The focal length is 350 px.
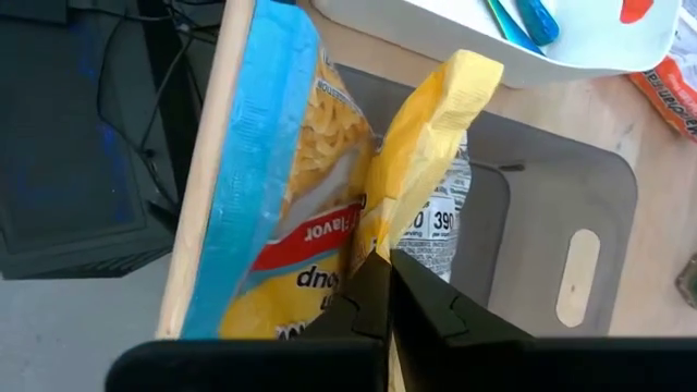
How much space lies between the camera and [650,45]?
183 millimetres

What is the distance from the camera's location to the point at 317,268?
111mm

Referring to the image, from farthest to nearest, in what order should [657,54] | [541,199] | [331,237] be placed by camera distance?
[541,199], [657,54], [331,237]

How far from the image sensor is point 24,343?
661 mm

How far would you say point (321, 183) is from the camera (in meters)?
0.095

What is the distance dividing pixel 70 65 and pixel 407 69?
0.360 m

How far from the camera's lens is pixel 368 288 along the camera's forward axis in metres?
0.078

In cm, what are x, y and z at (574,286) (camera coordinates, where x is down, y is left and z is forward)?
(7.4, -19.0, 29.7)

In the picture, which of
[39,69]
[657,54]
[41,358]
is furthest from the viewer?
[41,358]

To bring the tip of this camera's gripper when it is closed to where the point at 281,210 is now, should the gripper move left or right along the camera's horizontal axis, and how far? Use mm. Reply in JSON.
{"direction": "left", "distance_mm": 27}

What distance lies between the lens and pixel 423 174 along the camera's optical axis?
0.100 metres

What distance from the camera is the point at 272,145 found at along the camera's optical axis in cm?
8.0

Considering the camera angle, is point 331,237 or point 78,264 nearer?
point 331,237

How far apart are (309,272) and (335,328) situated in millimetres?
49

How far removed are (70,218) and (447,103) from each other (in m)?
0.458

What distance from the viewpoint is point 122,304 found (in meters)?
0.707

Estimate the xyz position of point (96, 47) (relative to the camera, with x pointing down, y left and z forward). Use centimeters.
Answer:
(-16.2, 27.0, 37.0)

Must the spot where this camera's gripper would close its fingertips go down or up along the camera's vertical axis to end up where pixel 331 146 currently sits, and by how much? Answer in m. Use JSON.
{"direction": "up", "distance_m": 0.033}

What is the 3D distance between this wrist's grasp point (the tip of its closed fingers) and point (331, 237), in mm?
18

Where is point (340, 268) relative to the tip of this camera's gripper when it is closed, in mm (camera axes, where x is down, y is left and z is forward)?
(4, 14, 7)

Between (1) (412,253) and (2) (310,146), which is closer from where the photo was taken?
(2) (310,146)

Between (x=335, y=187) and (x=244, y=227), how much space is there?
0.031 metres

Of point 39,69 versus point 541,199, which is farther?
point 39,69

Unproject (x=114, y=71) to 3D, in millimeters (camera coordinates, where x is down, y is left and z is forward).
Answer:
(-140, 258, 381)

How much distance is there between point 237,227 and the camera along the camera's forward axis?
8.0 centimetres

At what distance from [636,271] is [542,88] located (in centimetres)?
20.1

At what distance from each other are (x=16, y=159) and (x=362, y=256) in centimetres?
43.5
